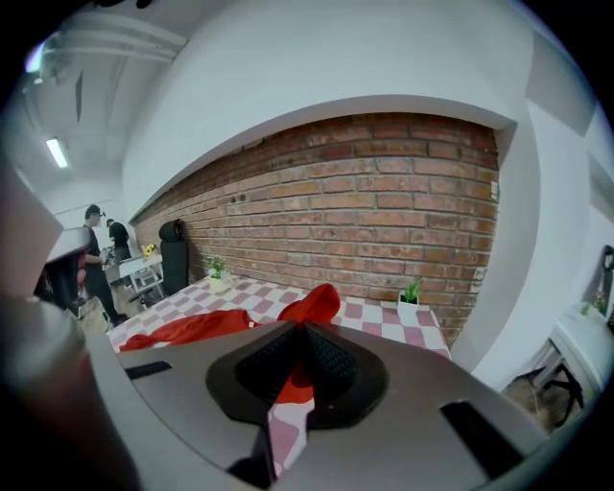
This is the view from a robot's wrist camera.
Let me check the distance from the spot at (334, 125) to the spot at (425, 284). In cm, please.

Around 67.6 cm

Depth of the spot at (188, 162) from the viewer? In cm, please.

Around 56.7 cm

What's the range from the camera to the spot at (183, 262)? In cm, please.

Around 89.0 cm

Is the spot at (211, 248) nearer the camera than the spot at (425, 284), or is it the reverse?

The spot at (425, 284)

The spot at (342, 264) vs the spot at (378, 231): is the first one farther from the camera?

Yes

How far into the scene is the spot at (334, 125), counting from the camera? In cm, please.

Around 41.3 cm

